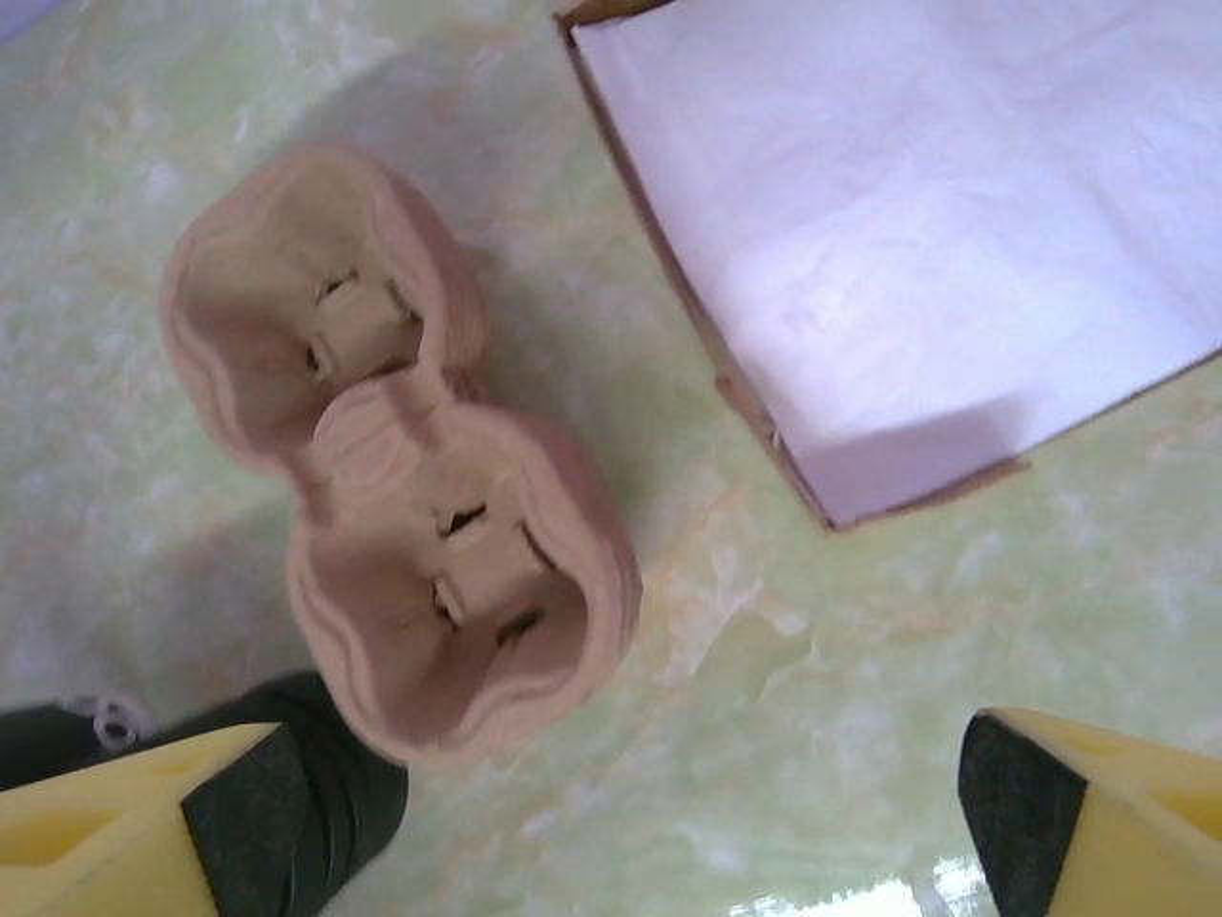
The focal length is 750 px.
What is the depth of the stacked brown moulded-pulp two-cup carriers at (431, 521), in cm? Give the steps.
Real span ~ 21.3 cm
Edges: (257, 171), (535, 728)
Apparent span = sqrt((535 - 257)**2 + (728 - 171)**2) = 623 px
Depth = focal length * real span / apparent span = 750 * 21.3 / 623 = 25.6 cm
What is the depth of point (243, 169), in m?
0.35
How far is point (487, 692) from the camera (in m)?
0.23
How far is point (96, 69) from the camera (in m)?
0.37
